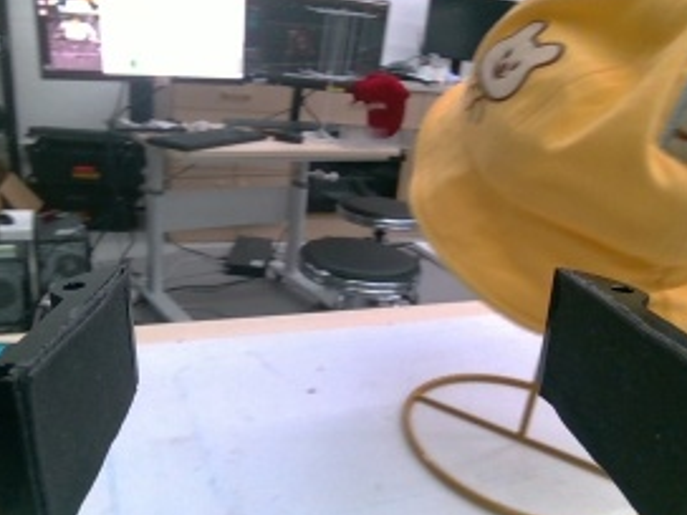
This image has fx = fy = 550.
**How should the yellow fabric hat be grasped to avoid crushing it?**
Gently, by its brim.

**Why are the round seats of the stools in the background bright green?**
The round seats of the stools are black, not bright green.

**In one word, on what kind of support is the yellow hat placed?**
Stand

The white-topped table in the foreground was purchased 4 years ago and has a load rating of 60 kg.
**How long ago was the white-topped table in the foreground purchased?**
4 years ago.

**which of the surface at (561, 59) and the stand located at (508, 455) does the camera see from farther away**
the stand located at (508, 455)

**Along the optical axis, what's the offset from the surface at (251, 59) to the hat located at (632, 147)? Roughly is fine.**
around -1.6 m

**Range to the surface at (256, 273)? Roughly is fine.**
around 2.4 m

